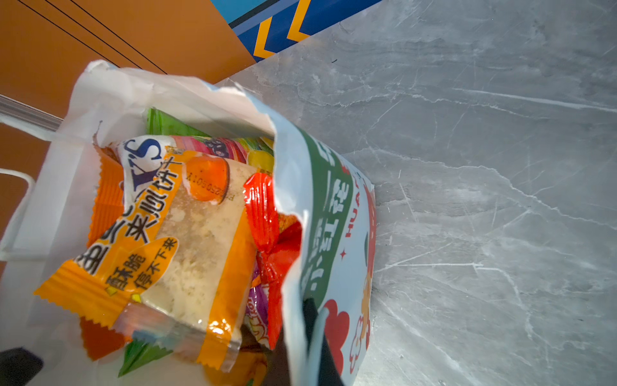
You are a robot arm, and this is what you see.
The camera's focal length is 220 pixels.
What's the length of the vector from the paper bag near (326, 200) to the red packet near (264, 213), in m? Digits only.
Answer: 0.032
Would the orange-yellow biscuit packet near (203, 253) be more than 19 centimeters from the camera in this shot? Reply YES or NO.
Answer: NO
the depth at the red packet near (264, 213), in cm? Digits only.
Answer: 10.5
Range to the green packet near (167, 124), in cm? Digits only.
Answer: 16.7
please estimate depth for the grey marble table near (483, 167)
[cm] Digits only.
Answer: 25.6
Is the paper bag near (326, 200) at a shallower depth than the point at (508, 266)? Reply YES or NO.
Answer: YES
